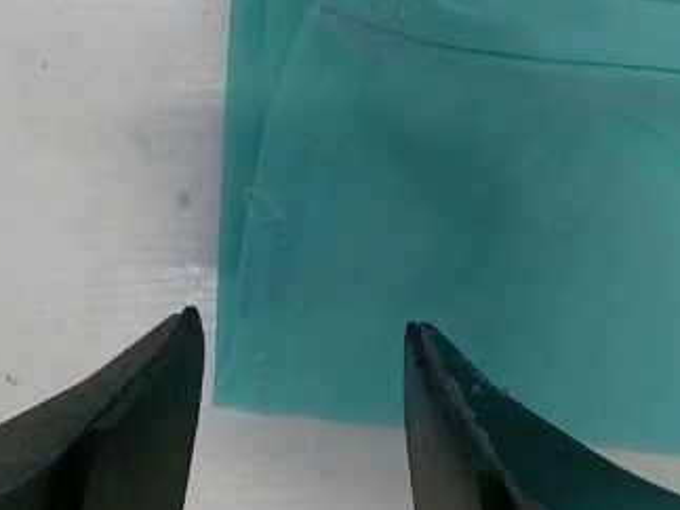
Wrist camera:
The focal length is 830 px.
- Not the pixel distance, the real one: how far is the point at (447, 298) from the point at (500, 508) in centimeters?
- about 12.6 cm
- Tell me: the point at (321, 382) or the point at (500, 508), which is nearer the camera?
- the point at (500, 508)
- What's the distance from my viewpoint to the point at (447, 298) in centimeters?
- about 19.6 cm
- Kindly provide the distance between the point at (165, 182) and the point at (116, 91). (Unit: centimeters)
- about 2.3 cm
